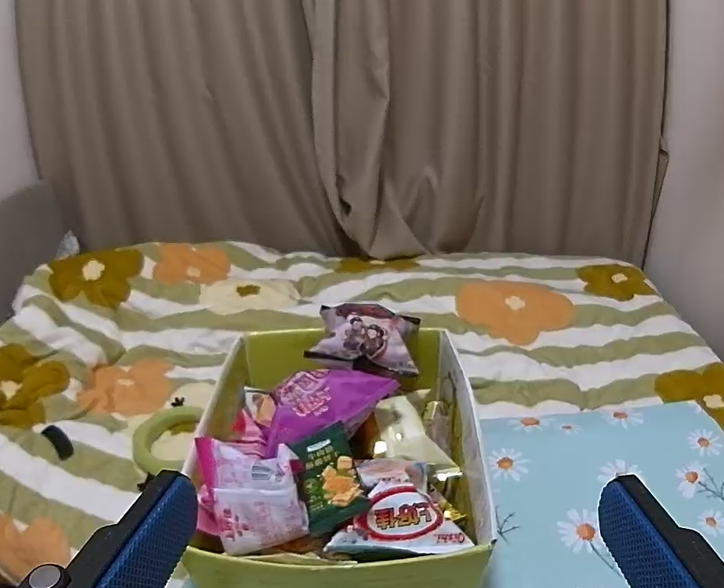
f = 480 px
How far does the camera sit from the spot at <227, 92> in feet? -> Roughly 4.5 ft.
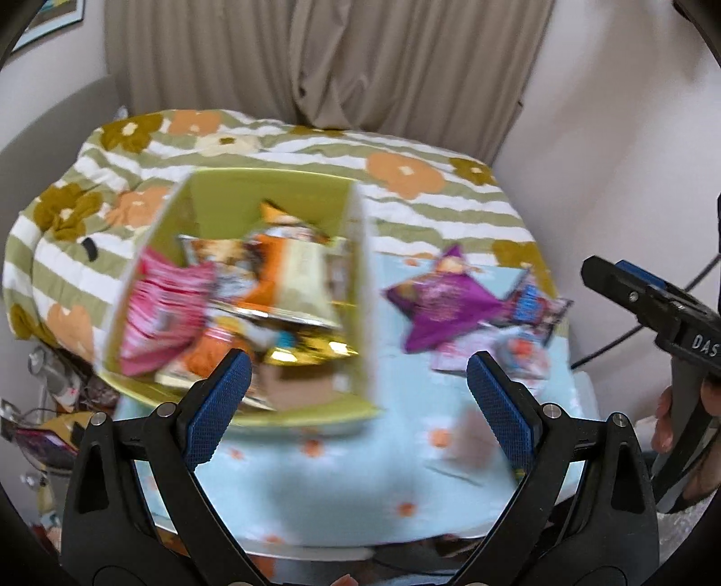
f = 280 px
How far does the camera sit from the spot at <180, 162> in feet? -> Roughly 2.6 ft.
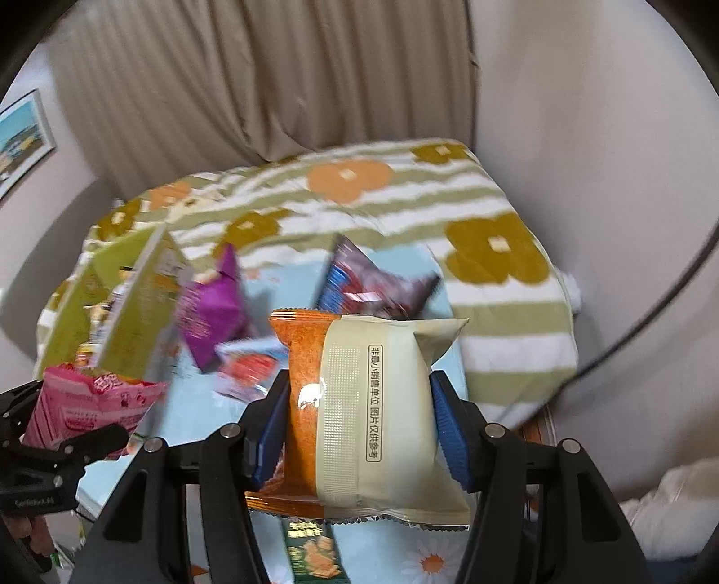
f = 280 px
How far does the camera sit from the spot at <157, 189> in feet? -> Roughly 3.4 ft.
